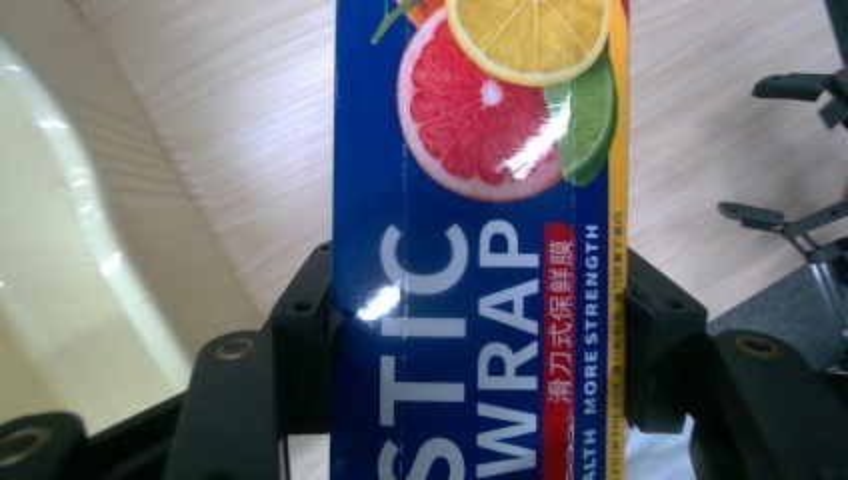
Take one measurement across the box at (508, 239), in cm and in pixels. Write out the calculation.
Real size ≈ 5.3 cm
Edge pixels: (335, 238), (625, 241)
Apparent size = √((625 − 335)² + (241 − 238)²) = 290 px
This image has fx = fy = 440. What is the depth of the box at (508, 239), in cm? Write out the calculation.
Distance = focal length × real size / apparent size = 440 × 5.3 / 290 = 8.0 cm
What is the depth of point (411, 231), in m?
0.08
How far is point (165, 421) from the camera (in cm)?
6.6
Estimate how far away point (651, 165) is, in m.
0.36
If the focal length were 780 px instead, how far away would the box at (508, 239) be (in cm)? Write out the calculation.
Distance = focal length × real size / apparent size = 780 × 5.3 / 290 = 14.3 cm
